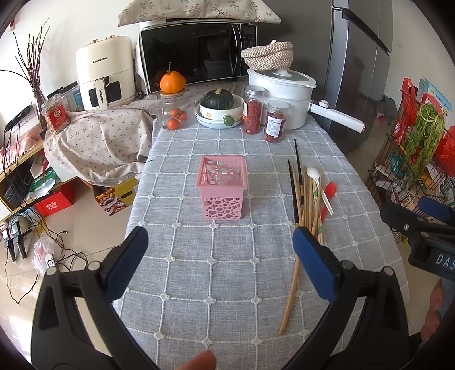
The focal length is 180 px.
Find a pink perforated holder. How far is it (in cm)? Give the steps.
Location: (221, 175)
Edges: (221, 155), (221, 219)
Size in the image = 219 - 155 = 64 px
Actual size ≈ 11.6 cm
Distance from the camera = focal length · actual size / size in the image = 180 · 11.6 / 64 = 32.6 cm
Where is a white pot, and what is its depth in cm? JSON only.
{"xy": [289, 86], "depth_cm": 41.9}
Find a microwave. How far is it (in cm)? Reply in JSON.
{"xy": [202, 49], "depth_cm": 50.3}
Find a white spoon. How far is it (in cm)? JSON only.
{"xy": [312, 171], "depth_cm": 39.7}
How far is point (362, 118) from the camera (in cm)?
74.3
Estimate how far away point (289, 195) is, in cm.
36.2
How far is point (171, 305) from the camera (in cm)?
21.2
